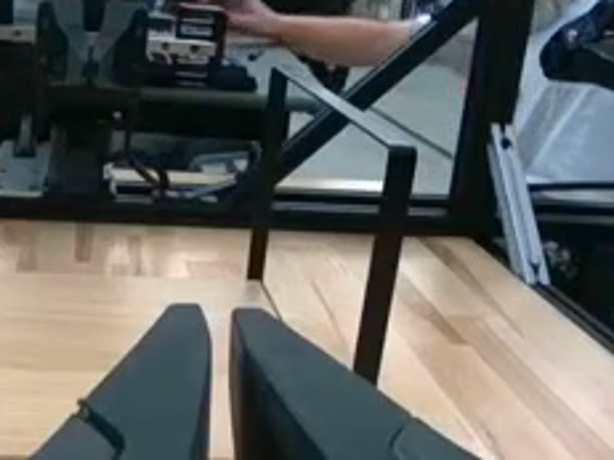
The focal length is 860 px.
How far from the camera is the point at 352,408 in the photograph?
3.09 inches

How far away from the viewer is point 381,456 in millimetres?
70

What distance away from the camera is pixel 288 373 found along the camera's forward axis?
0.283 feet

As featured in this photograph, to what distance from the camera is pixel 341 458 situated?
0.069 metres

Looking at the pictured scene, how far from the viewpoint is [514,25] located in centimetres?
75.0

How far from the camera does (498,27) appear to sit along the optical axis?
0.751 m
